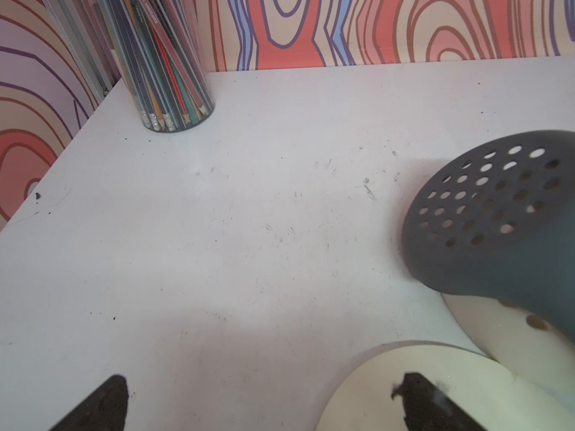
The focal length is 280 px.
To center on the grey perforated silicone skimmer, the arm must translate right.
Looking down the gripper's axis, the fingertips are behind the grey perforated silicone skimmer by 61 mm.
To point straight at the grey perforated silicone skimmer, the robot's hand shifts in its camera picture up.
